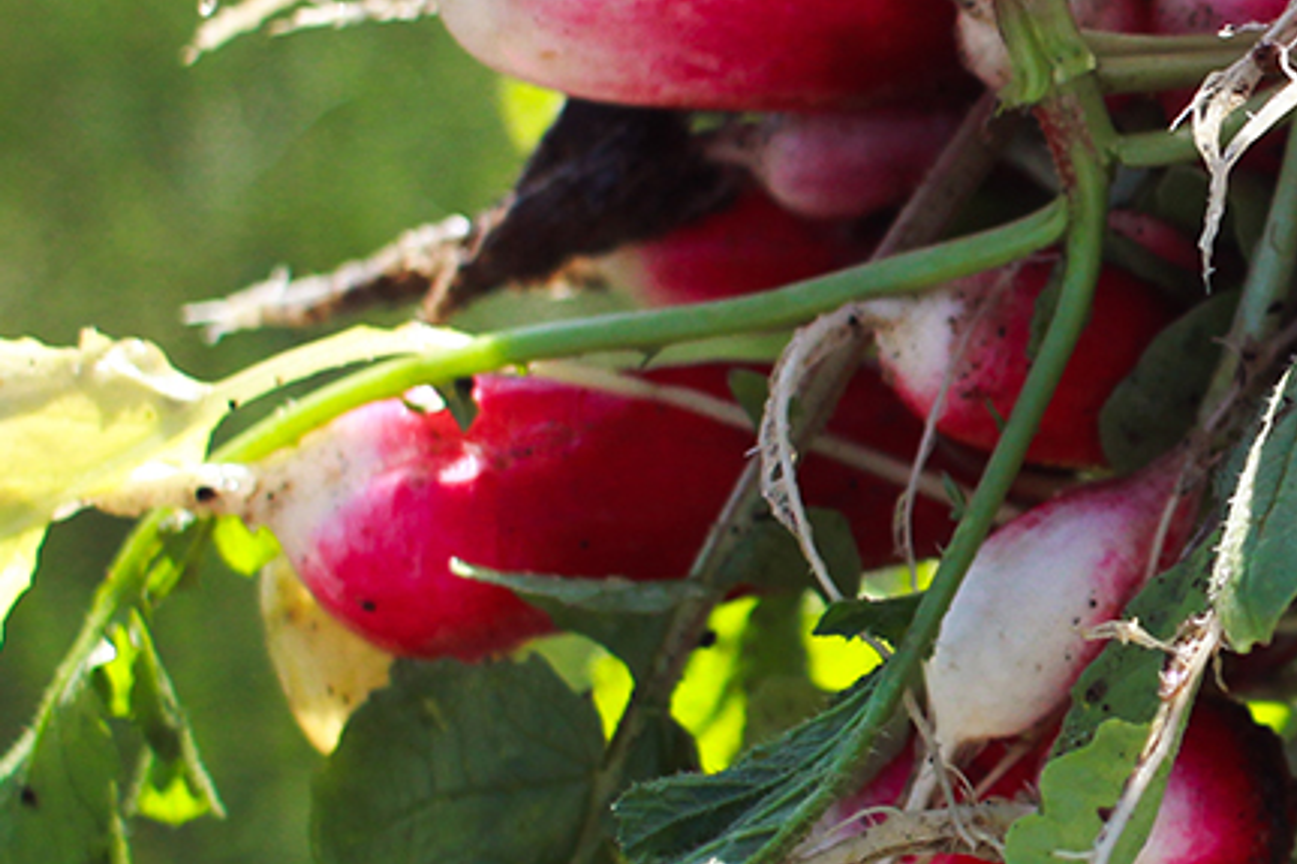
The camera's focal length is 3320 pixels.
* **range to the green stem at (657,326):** 9.4 inches
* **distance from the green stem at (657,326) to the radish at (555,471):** 1.2 inches
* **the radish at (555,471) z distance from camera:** 10.4 inches
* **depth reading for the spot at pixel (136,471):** 9.7 inches
